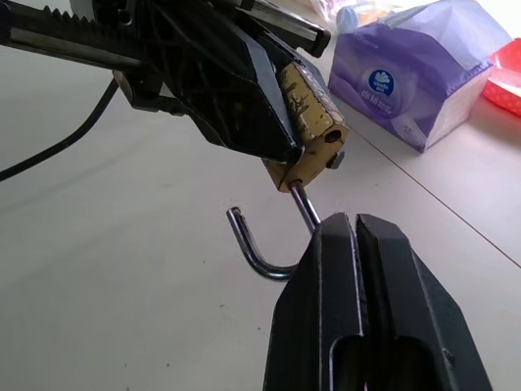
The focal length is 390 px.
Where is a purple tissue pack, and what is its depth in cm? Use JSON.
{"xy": [421, 71], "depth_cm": 32.6}
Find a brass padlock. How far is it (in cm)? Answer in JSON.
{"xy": [308, 125], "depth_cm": 9.7}
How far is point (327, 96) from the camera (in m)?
0.105
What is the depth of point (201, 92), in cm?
10.7
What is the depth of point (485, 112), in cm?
43.0
